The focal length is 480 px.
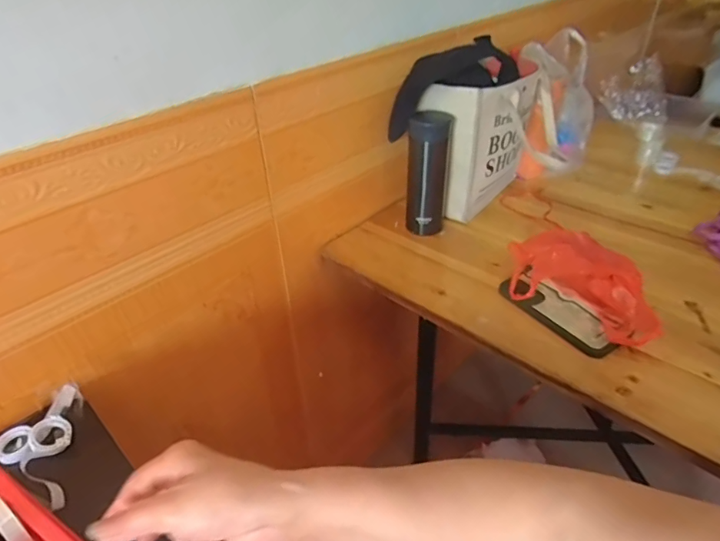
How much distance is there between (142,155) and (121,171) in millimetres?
29

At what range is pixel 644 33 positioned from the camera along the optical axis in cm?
194.9

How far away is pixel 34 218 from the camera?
0.468 m

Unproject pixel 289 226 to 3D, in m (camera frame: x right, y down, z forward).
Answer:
(-0.107, -0.066, 0.723)

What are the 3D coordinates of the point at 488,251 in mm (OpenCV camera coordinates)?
(207, -31, 767)

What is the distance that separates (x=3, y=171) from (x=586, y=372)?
2.081 ft

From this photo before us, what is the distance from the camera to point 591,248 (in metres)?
0.712

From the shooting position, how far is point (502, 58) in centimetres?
77.2

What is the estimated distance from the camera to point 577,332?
59.4 cm

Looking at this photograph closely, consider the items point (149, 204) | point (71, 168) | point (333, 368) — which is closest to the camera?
point (71, 168)

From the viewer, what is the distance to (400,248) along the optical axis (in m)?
0.771

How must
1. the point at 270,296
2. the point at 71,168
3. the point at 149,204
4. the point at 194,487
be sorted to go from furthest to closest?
the point at 270,296
the point at 149,204
the point at 71,168
the point at 194,487

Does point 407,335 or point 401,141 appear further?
point 407,335

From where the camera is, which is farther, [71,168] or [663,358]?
[663,358]

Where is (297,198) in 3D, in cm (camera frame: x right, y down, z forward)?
(-9.4, -10.9, 71.6)

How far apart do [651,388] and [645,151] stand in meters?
0.644

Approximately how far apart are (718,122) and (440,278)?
5.770 ft

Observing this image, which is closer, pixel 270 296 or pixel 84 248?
pixel 84 248

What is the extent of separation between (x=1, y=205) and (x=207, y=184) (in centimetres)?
20.9

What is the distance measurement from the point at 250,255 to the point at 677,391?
55.9 cm

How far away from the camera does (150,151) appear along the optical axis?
1.717ft

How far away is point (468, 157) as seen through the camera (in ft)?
2.564

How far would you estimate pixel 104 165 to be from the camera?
496mm
